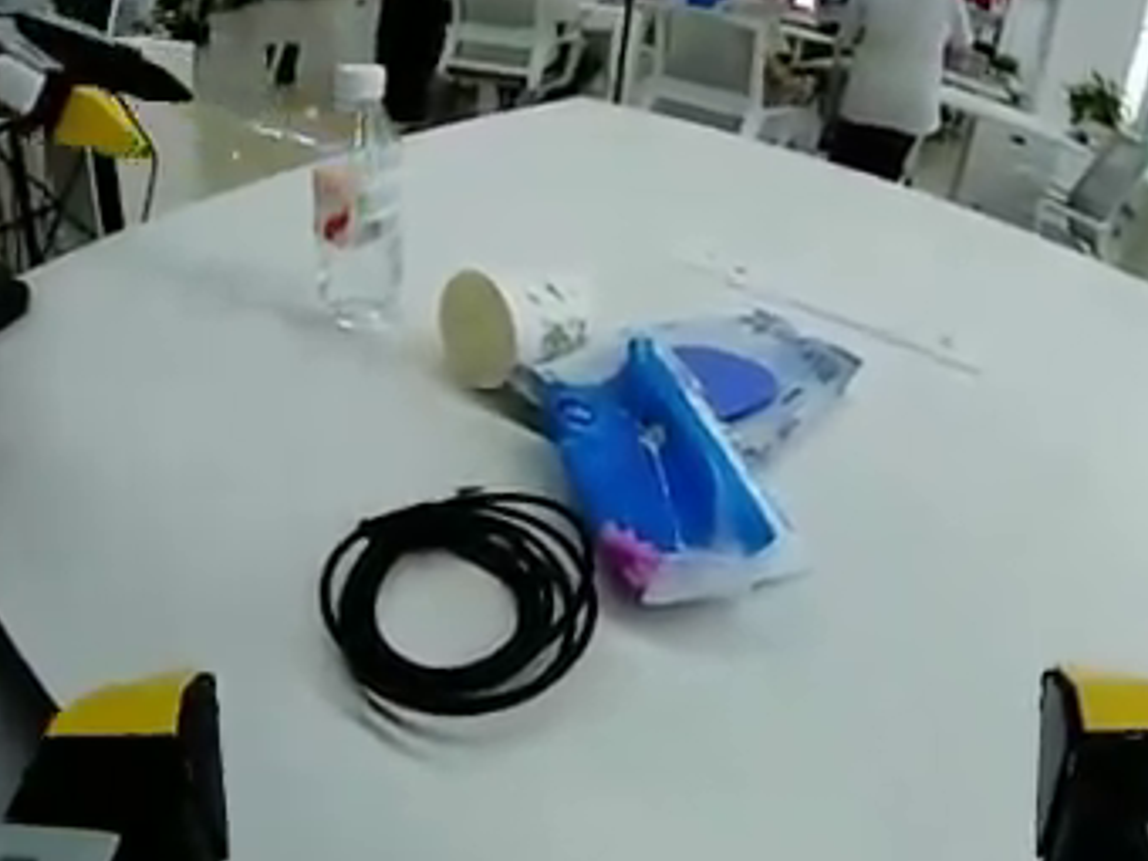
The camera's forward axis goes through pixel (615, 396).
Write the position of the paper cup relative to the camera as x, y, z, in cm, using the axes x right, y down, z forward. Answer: (-7.0, -2.9, 40.2)
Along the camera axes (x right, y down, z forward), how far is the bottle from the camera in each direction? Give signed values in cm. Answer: (-16.6, -12.3, 41.3)
